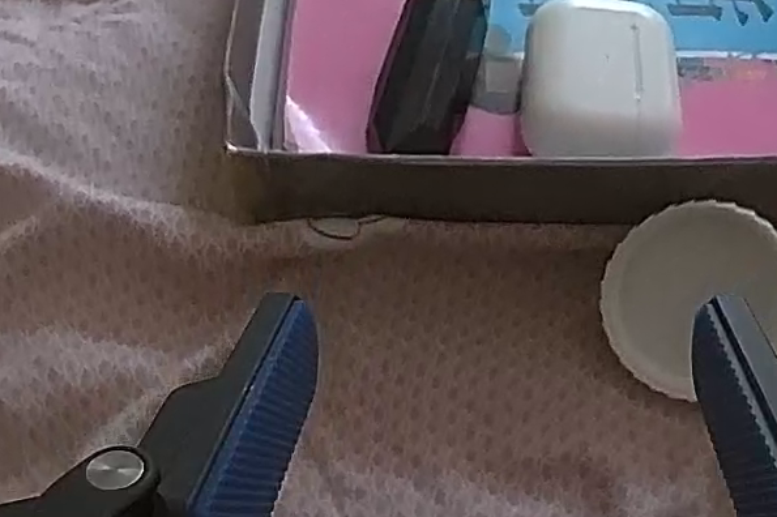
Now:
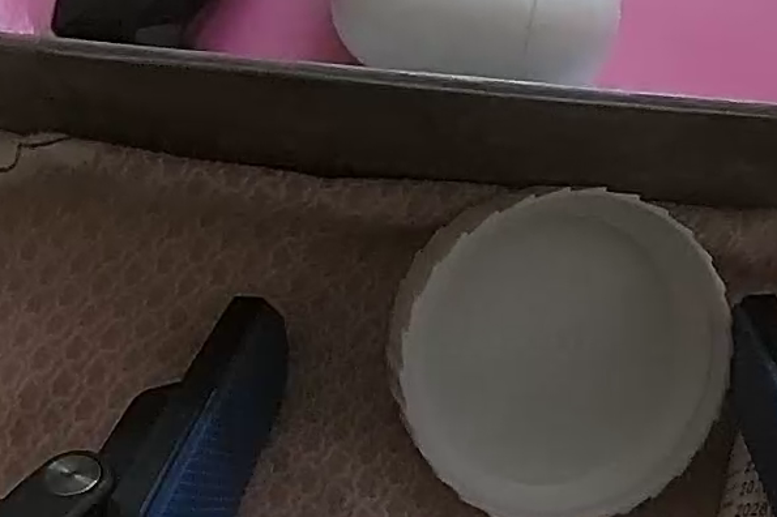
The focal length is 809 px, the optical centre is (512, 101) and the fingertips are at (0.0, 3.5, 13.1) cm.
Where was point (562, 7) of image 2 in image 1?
[653, 120]
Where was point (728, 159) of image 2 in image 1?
[754, 190]
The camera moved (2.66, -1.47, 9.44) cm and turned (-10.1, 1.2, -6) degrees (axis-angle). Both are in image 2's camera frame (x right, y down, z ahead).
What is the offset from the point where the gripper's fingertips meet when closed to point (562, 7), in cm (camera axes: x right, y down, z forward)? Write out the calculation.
Same point in image 1: (653, 120)
Lens distortion: small
Corrected for the turn = (653, 120) rotated by (10.1, -1.2, 6) degrees = (642, -9)
Parallax in x = 642 - 562 = 80 px
Pixels from centre = 642 - 512 = 130 px
Depth = (focal length * move right - pixels from centre * move ahead) / parallax = (809 * 2.66 - 130 * 9.44) / 80 = (2151.94 - 1227.2) / 80 = 924.74 / 80 = 11.6 cm
Right of the camera = (x - centre x) * depth / focal length = (562 - 512) * 11.6 / 809 = 0.7 cm
Down from the camera = (y - centre y) * depth / focal length = (7 - 101) * 11.6 / 809 = -1.3 cm
Offset = (right, down, depth) - fingertips = (0.7, -1.3, 11.6) - (0.0, 3.5, 13.1) = (0.7, -4.8, -1.5) cm
Is that point where the fingertips would close? no
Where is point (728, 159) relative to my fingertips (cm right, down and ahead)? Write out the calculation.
Same point in image 1: (754, 190)
Lens distortion: small
Corrected for the turn = (754, 190) rotated by (10.1, -1.2, 6) degrees = (731, 71)
Parallax in y = 71 - 159 = -88 px
Pixels from centre = 71 - 101 = -30 px
Depth = (focal length * move down - pixels from centre * move ahead) / parallax = (809 * (-1.47) - (-30) * 9.44) / (-88) = (-1189.23 - (-283.2)) / (-88) = -906.03 / (-88) = 10.3 cm
Right of the camera = (x - centre x) * depth / focal length = (728 - 512) * 10.3 / 809 = 2.8 cm
Down from the camera = (y - centre y) * depth / focal length = (159 - 101) * 10.3 / 809 = 0.7 cm
Offset = (right, down, depth) - fingertips = (2.8, 0.7, 10.3) - (0.0, 3.5, 13.1) = (2.8, -2.8, -2.8) cm
Is that point where the fingertips would close? no
